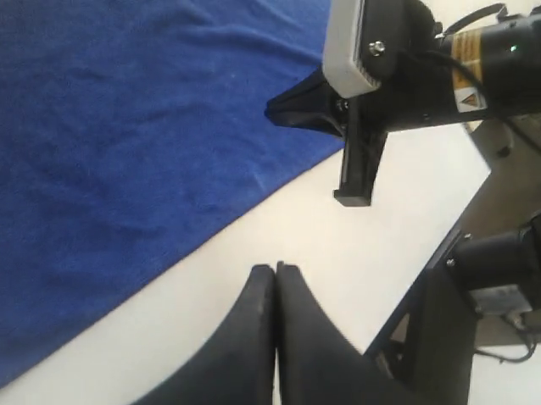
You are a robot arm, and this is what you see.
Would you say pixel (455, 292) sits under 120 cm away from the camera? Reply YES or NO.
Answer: YES
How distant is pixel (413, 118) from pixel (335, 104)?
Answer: They're about 50 mm apart.
